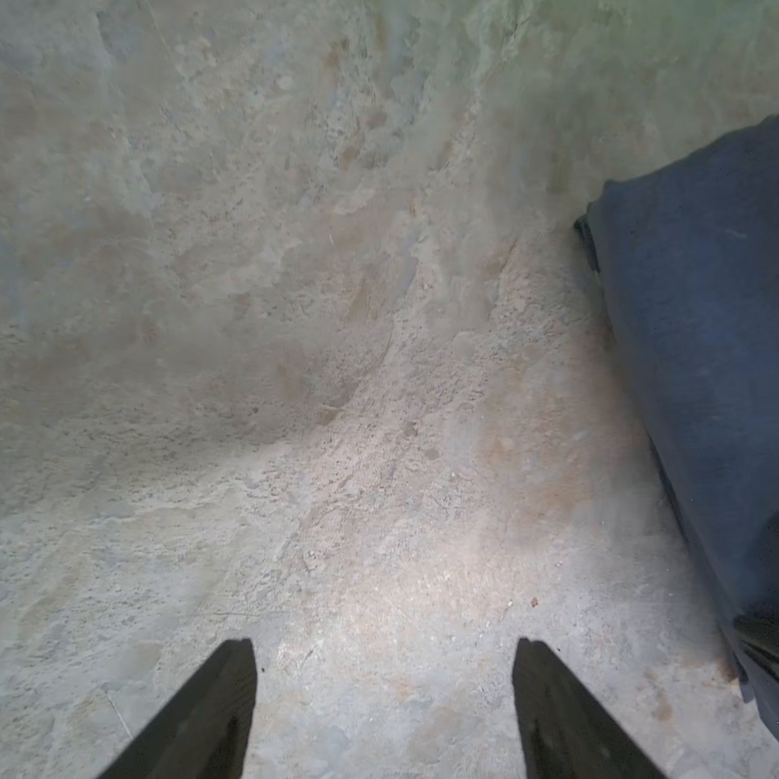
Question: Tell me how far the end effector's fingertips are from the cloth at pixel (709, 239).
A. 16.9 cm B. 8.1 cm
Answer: A

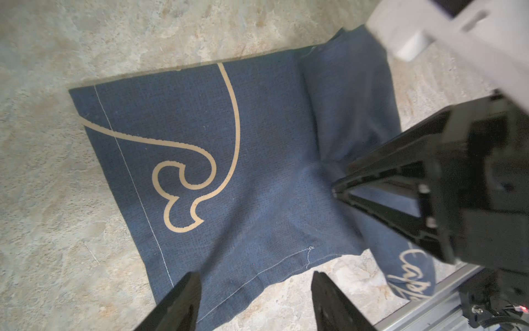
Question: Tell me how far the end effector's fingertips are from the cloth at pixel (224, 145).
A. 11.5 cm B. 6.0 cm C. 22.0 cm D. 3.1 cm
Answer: A

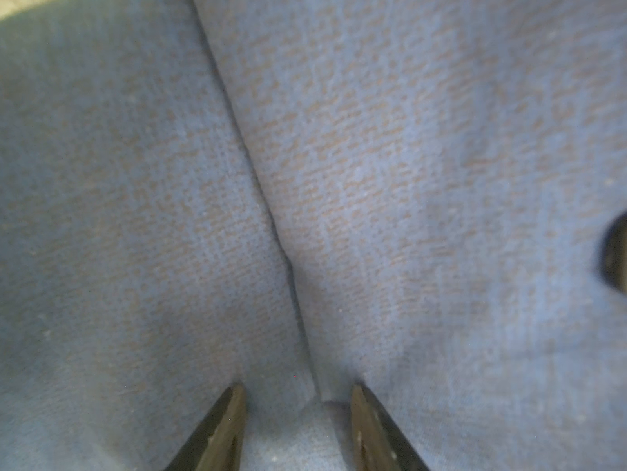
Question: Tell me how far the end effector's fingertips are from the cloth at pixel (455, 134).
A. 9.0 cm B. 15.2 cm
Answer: A

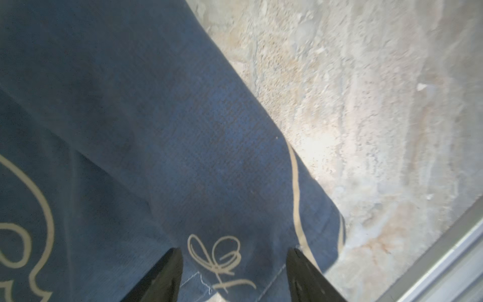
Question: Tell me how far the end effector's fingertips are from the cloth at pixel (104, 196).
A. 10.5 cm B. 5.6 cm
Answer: A

